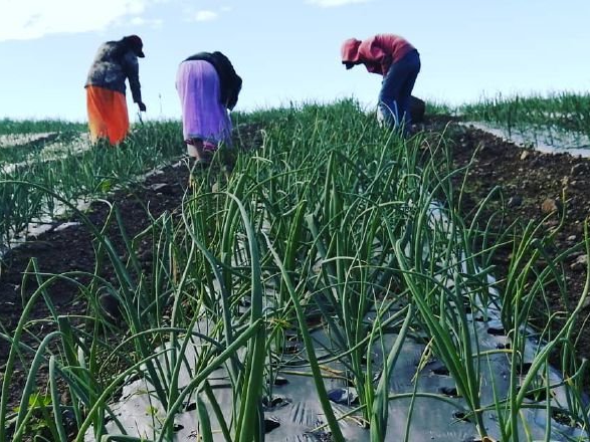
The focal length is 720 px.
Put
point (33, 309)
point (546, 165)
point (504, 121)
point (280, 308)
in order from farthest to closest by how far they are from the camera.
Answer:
point (504, 121) > point (546, 165) > point (33, 309) > point (280, 308)

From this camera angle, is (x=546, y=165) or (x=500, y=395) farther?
(x=546, y=165)

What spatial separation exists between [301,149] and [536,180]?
1799 millimetres

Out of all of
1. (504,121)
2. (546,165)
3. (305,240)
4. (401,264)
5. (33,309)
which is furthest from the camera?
(504,121)

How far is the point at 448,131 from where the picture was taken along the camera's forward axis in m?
6.00

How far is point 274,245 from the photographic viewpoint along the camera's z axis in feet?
5.77

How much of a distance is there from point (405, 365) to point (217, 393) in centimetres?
40

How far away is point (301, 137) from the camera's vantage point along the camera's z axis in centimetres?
308

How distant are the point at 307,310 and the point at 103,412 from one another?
84 cm

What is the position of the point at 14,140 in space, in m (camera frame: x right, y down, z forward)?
(-3.56, -1.03, 9.26)

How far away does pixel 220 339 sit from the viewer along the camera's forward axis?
5.12ft

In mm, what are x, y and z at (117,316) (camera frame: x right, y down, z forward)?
(-520, 281, 2130)

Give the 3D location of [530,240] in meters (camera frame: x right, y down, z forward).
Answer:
(0.44, 0.04, 1.34)

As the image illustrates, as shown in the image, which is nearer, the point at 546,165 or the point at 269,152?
the point at 269,152

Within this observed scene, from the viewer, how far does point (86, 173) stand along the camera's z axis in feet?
12.3

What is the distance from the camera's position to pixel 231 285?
1.66 m

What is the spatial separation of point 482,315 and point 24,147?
275 inches

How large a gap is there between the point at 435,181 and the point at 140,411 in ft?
7.81

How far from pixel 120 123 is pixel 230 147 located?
1.67 m

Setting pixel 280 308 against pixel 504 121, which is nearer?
pixel 280 308

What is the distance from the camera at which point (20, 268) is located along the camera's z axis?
2.81 m

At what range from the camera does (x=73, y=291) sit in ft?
8.66

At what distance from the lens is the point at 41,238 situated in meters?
3.24
